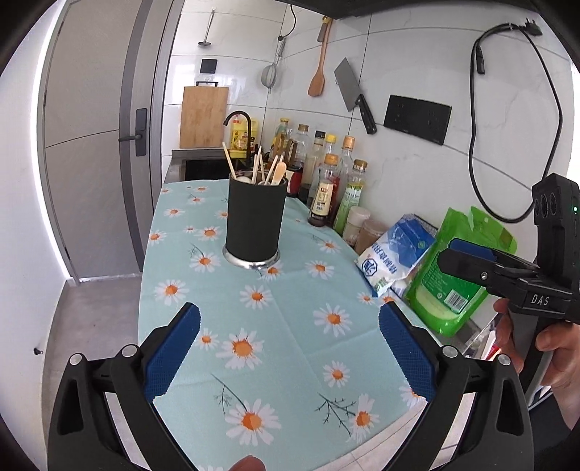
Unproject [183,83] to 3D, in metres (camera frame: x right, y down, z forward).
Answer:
(-0.576, -0.851, 0.869)

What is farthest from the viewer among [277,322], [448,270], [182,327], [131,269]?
[131,269]

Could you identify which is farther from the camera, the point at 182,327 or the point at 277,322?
the point at 277,322

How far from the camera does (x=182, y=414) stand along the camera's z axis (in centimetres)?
17.4

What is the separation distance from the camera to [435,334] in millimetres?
329

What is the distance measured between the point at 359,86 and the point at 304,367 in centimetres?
66.8

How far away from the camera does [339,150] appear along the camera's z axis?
0.627 meters

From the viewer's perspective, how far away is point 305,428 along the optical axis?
19.0cm

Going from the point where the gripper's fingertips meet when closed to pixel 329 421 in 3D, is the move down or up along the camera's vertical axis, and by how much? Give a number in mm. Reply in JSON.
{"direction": "down", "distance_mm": 177}

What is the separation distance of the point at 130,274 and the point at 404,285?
1.727 meters

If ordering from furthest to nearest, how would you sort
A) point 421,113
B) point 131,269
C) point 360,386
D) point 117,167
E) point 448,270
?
1. point 131,269
2. point 117,167
3. point 421,113
4. point 360,386
5. point 448,270

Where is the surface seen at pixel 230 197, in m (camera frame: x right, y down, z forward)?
(-0.106, -0.079, 0.375)

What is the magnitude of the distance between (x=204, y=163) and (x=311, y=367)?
1155 millimetres

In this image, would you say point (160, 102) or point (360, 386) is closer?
point (360, 386)

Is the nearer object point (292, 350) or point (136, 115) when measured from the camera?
point (292, 350)

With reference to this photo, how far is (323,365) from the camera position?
0.890 ft

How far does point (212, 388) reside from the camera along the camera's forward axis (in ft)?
0.707

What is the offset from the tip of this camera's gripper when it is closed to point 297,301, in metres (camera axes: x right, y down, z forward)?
(0.011, 0.064, 0.238)

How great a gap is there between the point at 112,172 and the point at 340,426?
1489 mm

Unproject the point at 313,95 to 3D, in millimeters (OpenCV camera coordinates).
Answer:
(82, -541, 696)

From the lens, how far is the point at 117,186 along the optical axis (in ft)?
3.337

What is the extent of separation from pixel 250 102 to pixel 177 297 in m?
1.186

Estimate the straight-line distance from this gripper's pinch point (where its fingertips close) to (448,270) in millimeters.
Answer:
114

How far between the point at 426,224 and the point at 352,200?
0.210 meters

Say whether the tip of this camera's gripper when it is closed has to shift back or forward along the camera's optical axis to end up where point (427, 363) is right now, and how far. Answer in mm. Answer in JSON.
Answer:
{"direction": "back", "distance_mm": 68}

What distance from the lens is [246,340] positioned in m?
0.288

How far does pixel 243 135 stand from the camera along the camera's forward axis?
1.127 metres
